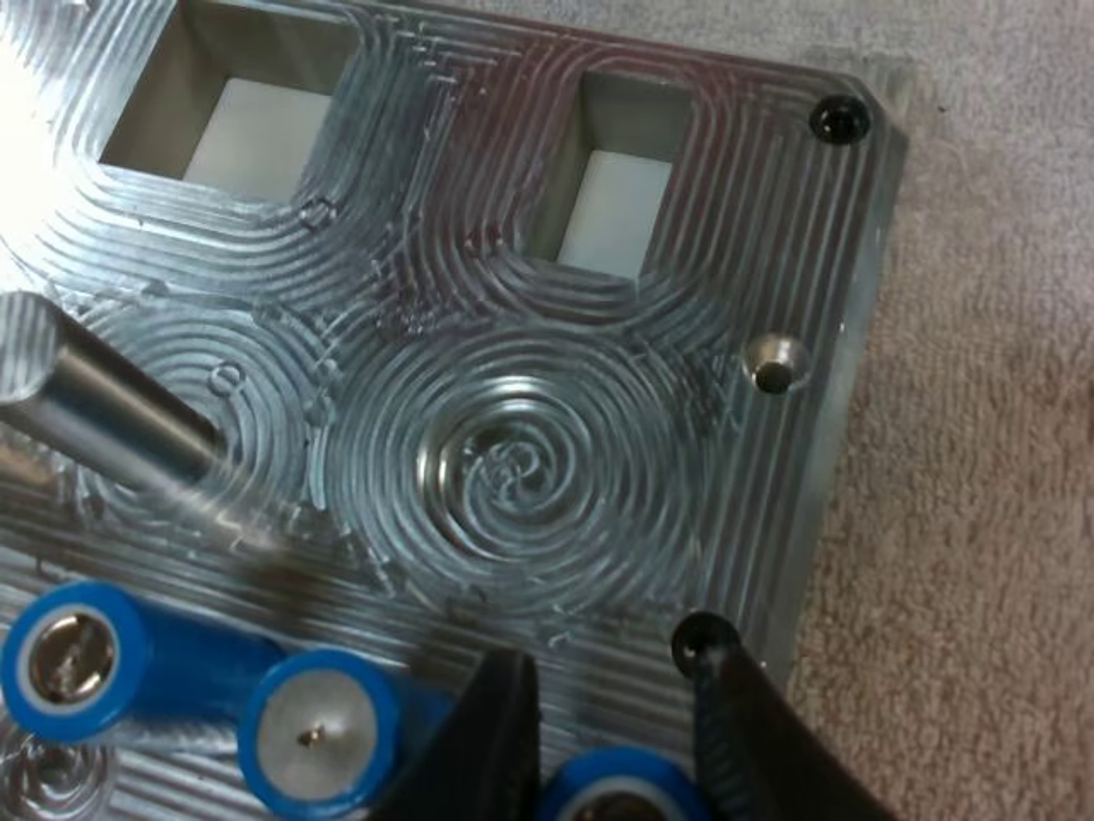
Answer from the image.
- the black screw located at <841, 118> width (real): 0.4 inches
- lens-to-blue cylinder located at <99, 662> distance: 4.7 inches
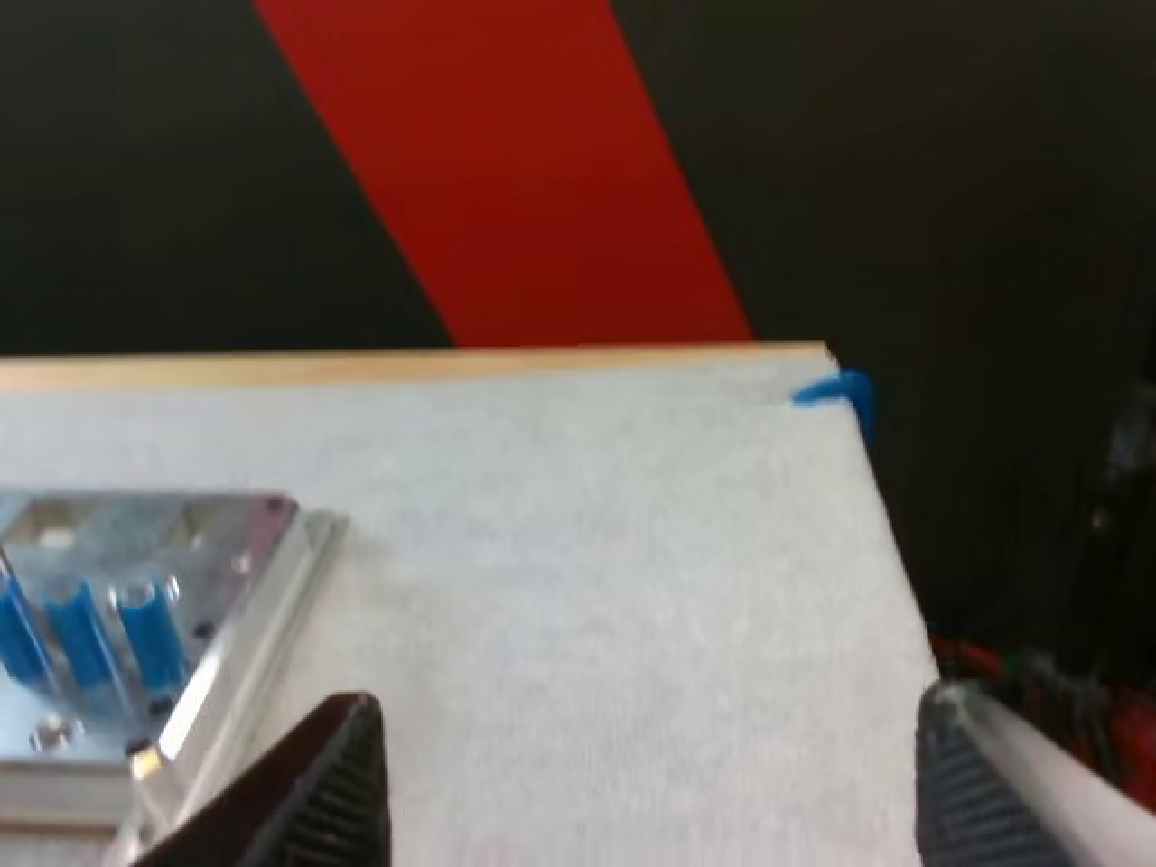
- lens-to-blue cylinder located at <141, 605> distance: 17.9 inches
